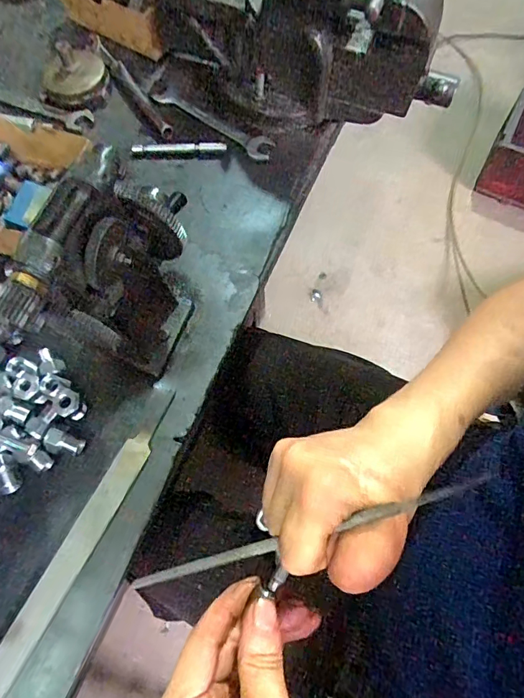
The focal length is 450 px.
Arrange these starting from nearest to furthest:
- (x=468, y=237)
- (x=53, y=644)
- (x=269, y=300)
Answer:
(x=53, y=644) < (x=269, y=300) < (x=468, y=237)

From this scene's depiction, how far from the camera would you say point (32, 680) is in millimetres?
326

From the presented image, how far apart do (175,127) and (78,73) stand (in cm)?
13.1

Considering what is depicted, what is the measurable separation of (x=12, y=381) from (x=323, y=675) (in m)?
0.40

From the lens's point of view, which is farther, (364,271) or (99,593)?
(364,271)

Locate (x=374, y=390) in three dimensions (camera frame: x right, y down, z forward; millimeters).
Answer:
(144, 53, 577)

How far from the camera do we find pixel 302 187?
0.52m

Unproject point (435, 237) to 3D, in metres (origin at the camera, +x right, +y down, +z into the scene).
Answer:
(0.458, -0.295, 1.192)

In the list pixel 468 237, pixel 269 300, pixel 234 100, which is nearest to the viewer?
pixel 234 100

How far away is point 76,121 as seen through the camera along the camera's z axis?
0.53 meters

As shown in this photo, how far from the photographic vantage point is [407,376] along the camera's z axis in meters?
1.09

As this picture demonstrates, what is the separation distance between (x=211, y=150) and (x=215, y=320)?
0.21 meters

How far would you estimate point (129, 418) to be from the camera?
0.40m

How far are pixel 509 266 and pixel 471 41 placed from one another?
0.72 metres

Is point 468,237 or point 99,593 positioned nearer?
point 99,593

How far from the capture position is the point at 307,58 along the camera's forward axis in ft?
1.56

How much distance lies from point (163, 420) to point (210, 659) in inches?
8.36

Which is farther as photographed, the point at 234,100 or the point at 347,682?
the point at 234,100

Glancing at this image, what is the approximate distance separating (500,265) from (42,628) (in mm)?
1295

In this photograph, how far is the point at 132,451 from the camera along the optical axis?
381 mm

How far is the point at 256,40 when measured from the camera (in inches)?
18.69

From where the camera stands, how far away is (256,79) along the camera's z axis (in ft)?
1.66

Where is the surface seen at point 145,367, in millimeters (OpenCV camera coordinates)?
(-107, 18, 417)
